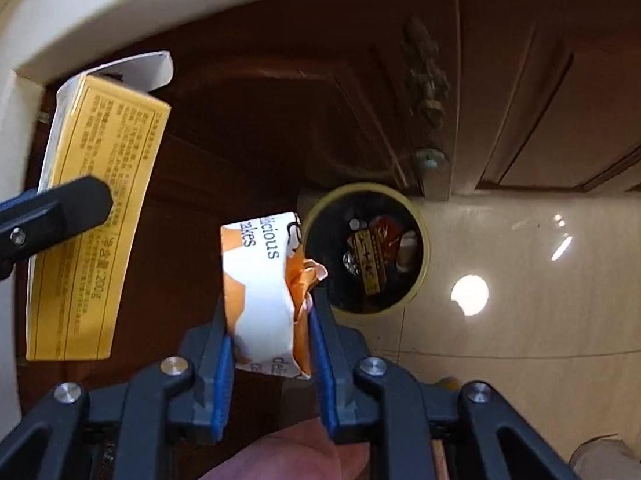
Measure the width of the wrapper at (268, 294) from the image. Roughly is fine. Answer: 1 in
The wrapper at (268, 294) — how long is it? Roughly is fine. Answer: 2 in
Please give distance of the wrapper at (268, 294) from the round bin at (367, 251). Roughly is fine. Answer: 28 in
